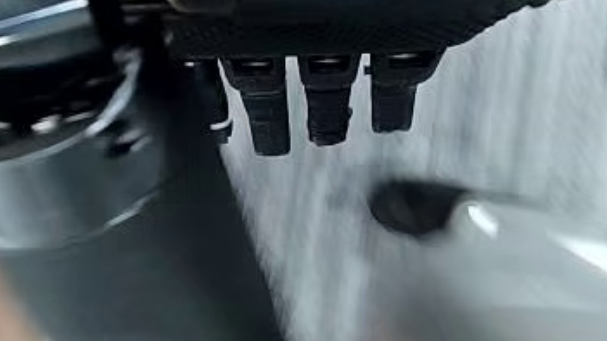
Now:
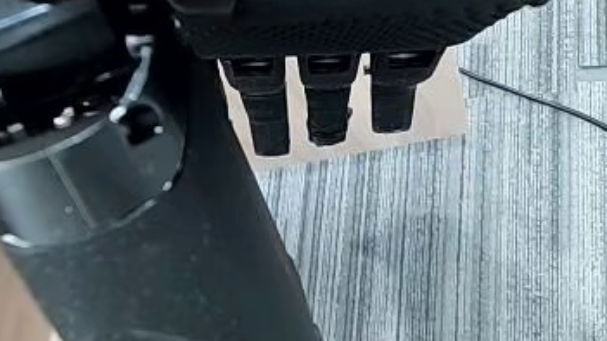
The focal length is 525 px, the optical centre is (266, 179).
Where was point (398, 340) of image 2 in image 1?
[431, 174]
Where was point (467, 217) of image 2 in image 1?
[517, 47]
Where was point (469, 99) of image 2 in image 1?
out of view
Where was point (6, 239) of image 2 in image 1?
on the gripper
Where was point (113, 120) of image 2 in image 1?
moved
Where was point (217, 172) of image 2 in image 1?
on the gripper
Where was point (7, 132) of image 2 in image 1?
on the gripper
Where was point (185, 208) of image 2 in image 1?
on the gripper
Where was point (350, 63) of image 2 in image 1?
on the gripper
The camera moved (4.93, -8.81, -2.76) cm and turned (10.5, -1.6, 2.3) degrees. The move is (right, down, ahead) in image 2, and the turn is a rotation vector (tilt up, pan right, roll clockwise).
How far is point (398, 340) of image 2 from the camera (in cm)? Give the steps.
Same point in image 1: (431, 174)
Lens distortion: small
Without the rotation = (431, 174) rotated by (-10.5, 1.6, -2.3) degrees = (451, 264)
Shift in y = 264 - 340 = -76 px
Pixels from centre = 264 - 179 = 85 px
Depth = (focal length · move down - pixels from centre · move ahead) / shift = (525 · (-8.81) - 85 · (-2.76)) / (-76) = (-4625.25 - (-234.6)) / (-76) = -4390.65 / (-76) = 57.8 cm
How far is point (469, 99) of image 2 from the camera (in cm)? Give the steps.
Same point in image 1: out of view, so can't triangulate
Depth by eye ≈ 62.3 cm
